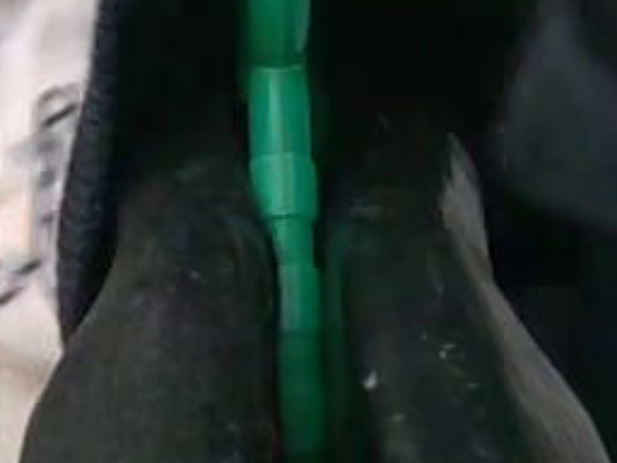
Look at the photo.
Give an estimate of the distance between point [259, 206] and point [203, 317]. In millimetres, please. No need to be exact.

15 mm.

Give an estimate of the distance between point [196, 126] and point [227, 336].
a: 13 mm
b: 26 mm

b

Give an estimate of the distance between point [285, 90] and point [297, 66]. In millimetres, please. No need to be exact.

3 mm.

